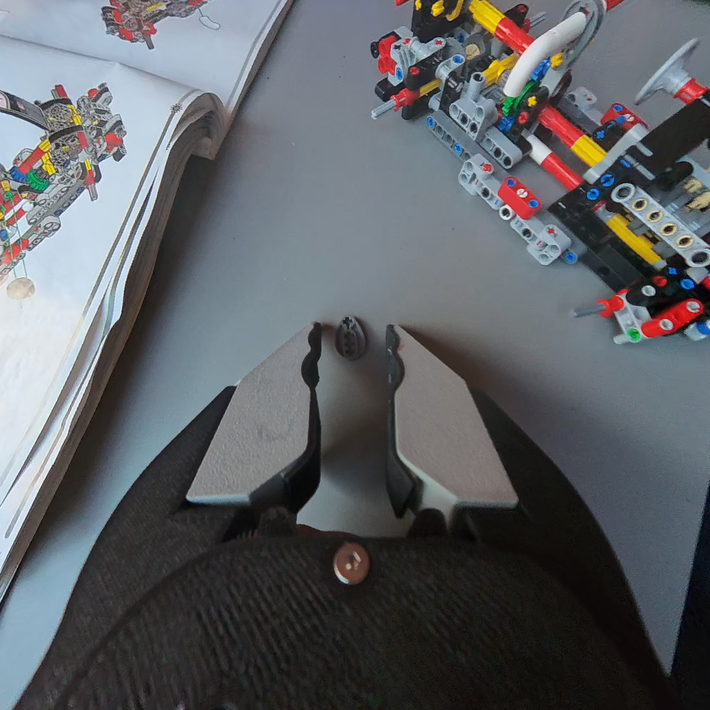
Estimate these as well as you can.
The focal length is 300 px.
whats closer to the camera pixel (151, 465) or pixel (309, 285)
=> Pixel (151, 465)
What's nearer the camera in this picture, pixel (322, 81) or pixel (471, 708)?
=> Pixel (471, 708)
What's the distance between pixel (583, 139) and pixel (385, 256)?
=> 114 mm
